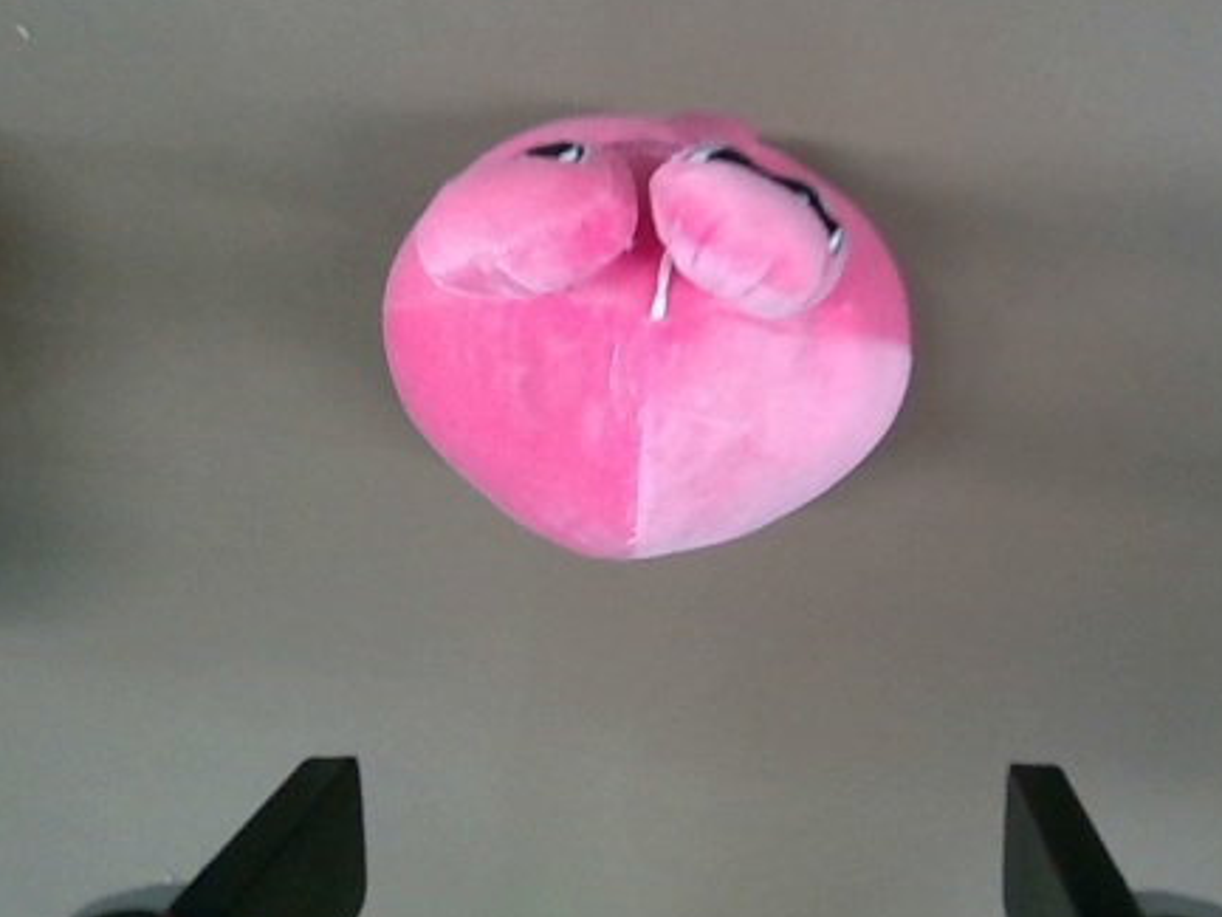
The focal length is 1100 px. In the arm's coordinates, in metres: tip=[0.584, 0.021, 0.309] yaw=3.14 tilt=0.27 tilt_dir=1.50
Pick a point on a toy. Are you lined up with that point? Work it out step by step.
Toy: at (653, 334)
Spot straight below the gripper: (737, 367)
Error right in the picture ≈ -0.024 m
Error up in the picture ≈ 0.013 m
Picture right, in the arm's axes = (cos(yaw), sin(yaw)) = (cos(3.14), sin(3.14)) = (-1.000, 0.002)
Picture up, in the arm's axes = (-sin(yaw), cos(yaw)) = (-0.002, -1.000)
Move = error right × picture right + error up × picture up = -0.024 × (-1.000, 0.002) + 0.013 × (-0.002, -1.000) = (0.024, -0.013) m
Target = tip + move = (0.584, 0.021) + (0.024, -0.013) = (0.608, 0.008) m
Distance to move = √(0.024² + (-0.013)²) = 0.027 m
Lined up (within 0.02 m)? 0.027 ≥ 0.02, so no
